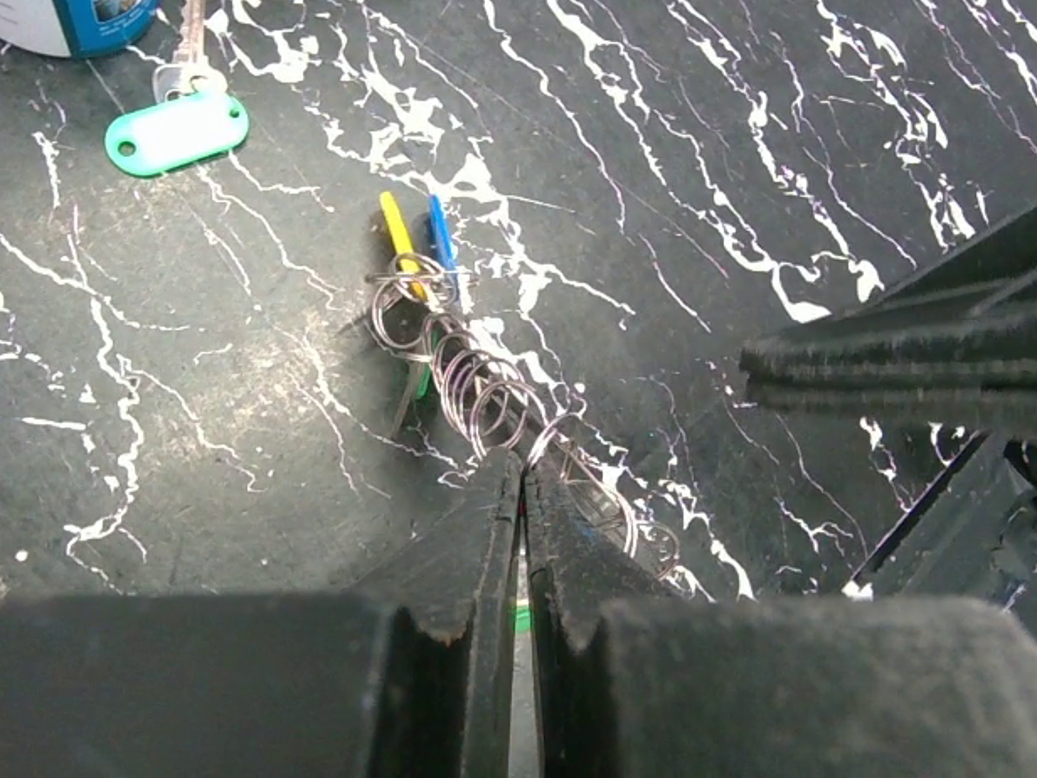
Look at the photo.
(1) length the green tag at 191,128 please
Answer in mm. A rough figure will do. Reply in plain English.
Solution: I make the green tag at 191,128 about 49 millimetres.
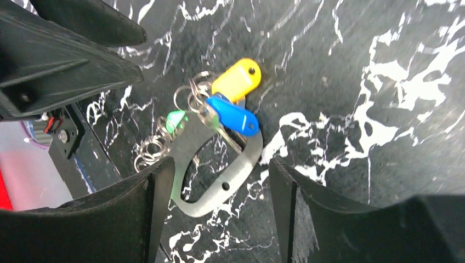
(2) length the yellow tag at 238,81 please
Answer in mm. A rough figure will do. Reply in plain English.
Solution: I make the yellow tag at 238,81 about 36 millimetres.
